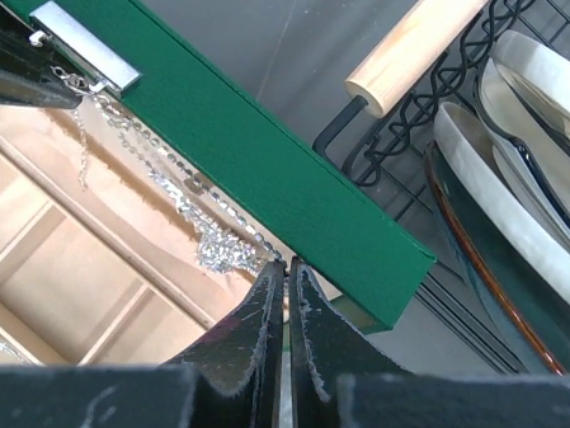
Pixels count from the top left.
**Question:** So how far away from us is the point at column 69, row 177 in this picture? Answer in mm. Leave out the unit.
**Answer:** 291

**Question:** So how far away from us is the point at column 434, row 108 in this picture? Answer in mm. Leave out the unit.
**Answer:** 360

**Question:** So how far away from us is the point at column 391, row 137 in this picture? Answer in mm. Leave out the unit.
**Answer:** 365

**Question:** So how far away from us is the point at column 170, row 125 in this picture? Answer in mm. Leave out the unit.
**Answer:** 141

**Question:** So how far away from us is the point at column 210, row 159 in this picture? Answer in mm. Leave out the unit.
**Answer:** 142

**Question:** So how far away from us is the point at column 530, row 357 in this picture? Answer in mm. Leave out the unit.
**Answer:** 174

